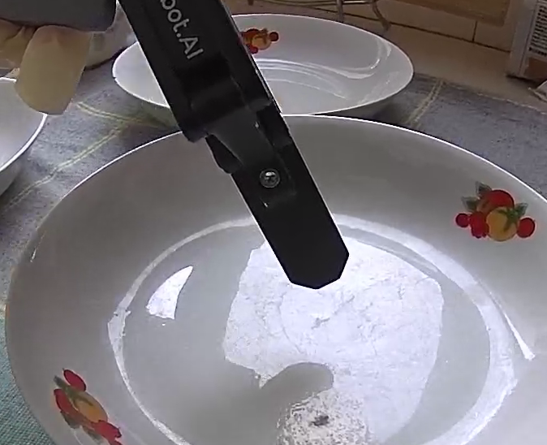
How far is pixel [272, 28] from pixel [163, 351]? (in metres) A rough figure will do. Looks like 0.33 metres.
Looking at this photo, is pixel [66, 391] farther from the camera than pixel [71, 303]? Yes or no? No.
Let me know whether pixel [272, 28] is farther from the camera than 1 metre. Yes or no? No.
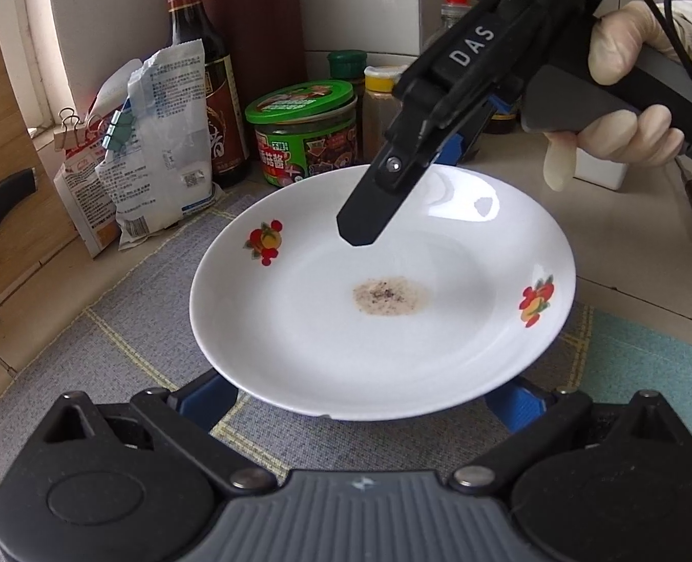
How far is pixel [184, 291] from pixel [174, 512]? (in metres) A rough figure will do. Looks like 0.22 metres.
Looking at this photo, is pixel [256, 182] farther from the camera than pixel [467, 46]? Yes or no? Yes.
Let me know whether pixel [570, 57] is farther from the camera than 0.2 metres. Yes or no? No.
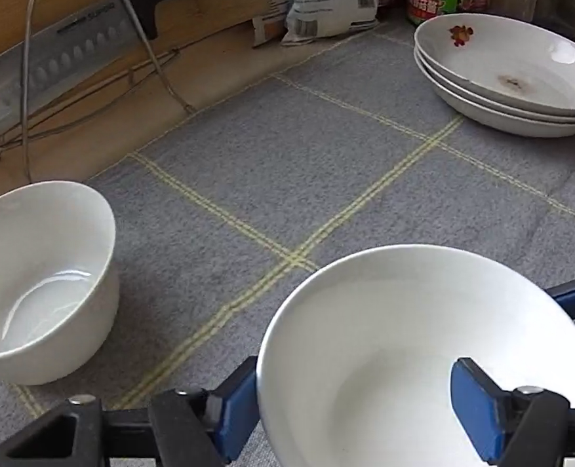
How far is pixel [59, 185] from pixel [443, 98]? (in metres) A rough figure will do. Looks like 0.28 metres.
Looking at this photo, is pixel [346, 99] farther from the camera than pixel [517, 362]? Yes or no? Yes.
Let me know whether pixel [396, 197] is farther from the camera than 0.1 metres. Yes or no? Yes.
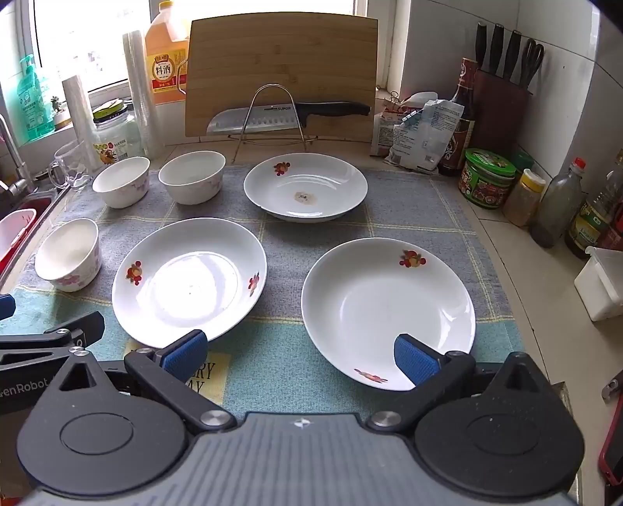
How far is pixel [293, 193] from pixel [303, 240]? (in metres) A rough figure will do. Looks like 0.10 metres.
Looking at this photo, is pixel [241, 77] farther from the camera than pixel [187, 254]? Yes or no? Yes.
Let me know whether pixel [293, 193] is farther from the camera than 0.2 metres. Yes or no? Yes.
